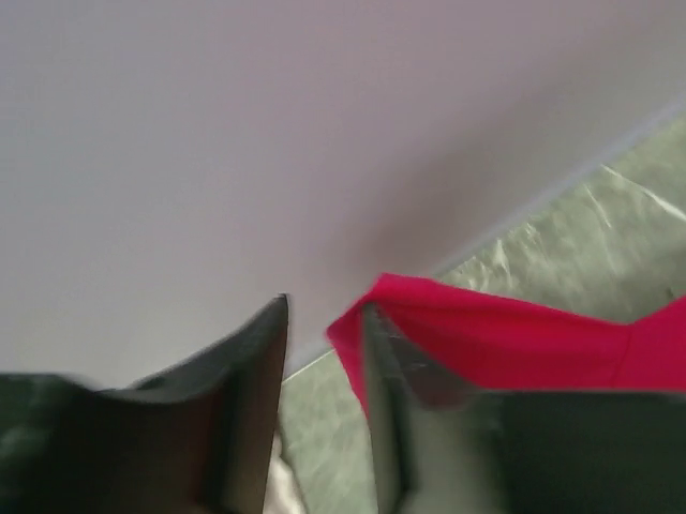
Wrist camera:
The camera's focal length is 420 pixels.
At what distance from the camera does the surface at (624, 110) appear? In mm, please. Close to 244 millimeters.
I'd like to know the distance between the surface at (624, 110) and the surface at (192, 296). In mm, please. roughly 263 millimeters
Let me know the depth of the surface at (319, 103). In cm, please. Looks like 15 centimeters.
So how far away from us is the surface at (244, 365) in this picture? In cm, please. The depth is 9 centimeters.
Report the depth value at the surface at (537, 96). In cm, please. Looks like 19 centimeters.
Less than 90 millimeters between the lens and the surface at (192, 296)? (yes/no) No
